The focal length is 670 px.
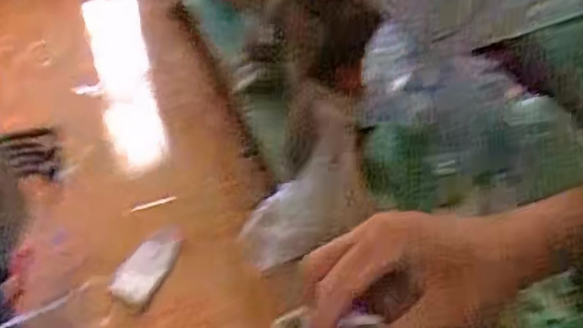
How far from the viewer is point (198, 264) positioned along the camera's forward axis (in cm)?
127.5

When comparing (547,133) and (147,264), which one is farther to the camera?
(147,264)

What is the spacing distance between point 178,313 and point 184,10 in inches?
34.83

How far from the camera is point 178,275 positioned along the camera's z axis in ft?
4.107

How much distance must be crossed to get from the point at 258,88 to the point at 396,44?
1.780 feet

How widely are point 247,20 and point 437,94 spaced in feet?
2.415

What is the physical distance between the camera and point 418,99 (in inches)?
30.27

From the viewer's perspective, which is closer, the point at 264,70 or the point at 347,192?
the point at 347,192

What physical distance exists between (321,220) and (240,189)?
1.623 ft

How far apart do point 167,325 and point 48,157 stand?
1.286 feet

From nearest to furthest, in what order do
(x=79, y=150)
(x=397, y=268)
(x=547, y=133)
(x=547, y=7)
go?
(x=397, y=268) → (x=547, y=7) → (x=547, y=133) → (x=79, y=150)

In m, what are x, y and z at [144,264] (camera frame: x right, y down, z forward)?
(-0.279, 0.189, 1.246)

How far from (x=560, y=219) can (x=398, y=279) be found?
0.112 m

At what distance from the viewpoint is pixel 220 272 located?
4.187 feet

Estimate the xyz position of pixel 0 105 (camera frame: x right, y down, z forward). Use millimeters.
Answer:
(-715, -144, 1619)

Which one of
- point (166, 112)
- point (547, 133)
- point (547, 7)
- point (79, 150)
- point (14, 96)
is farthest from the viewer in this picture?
point (166, 112)

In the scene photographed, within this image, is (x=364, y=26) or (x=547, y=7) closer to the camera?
(x=547, y=7)

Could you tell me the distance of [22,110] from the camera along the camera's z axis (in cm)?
165.5

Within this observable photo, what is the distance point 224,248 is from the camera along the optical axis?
1295 mm

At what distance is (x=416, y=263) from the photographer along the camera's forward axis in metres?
0.366

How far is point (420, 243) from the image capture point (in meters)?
0.371

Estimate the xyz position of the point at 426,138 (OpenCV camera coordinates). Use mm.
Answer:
(165, -31, 822)

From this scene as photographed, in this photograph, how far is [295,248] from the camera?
107.5cm
